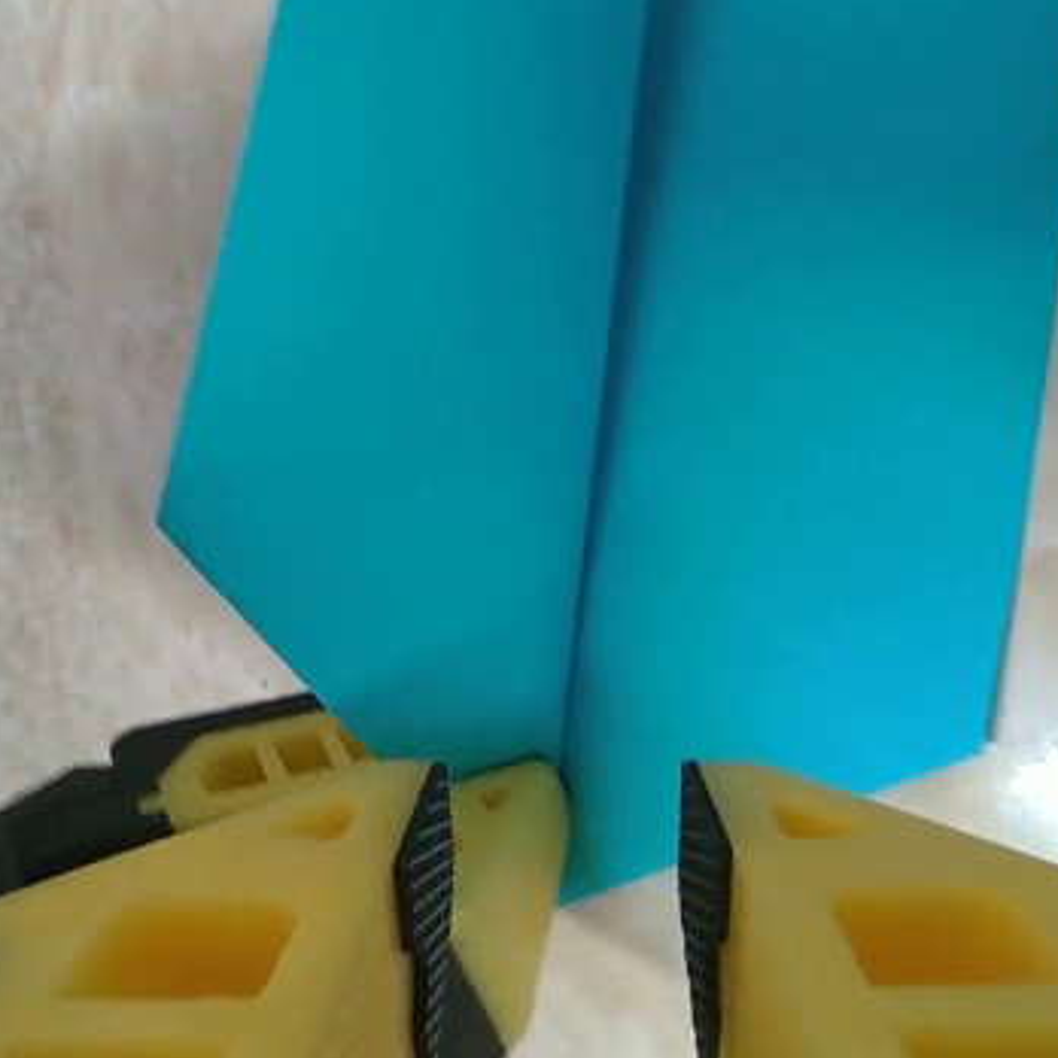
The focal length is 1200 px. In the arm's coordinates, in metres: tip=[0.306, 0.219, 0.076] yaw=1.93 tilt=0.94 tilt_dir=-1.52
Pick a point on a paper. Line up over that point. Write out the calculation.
Paper: at (597, 472)
Spot straight below the gripper: (1033, 608)
Offset right in the picture ≈ -0.072 m
Offset up in the picture ≈ 0.000 m
Picture right, in the arm's axes = (cos(yaw), sin(yaw)) = (cos(1.93), sin(1.93)) = (-0.352, 0.936)
Picture up, in the arm's axes = (-sin(yaw), cos(yaw)) = (-0.936, -0.352)
Move = offset right · picture right + offset up · picture up = -0.072 · (-0.352, 0.936) + 0.000 · (-0.936, -0.352) = (0.025, -0.067) m
Goal = tip + move = (0.306, 0.219) + (0.025, -0.067) = (0.331, 0.152) m
Distance to move = √(0.025² + (-0.067)²) = 0.072 m
Lined up already (within 0.02 m)? 0.072 ≥ 0.02, so no
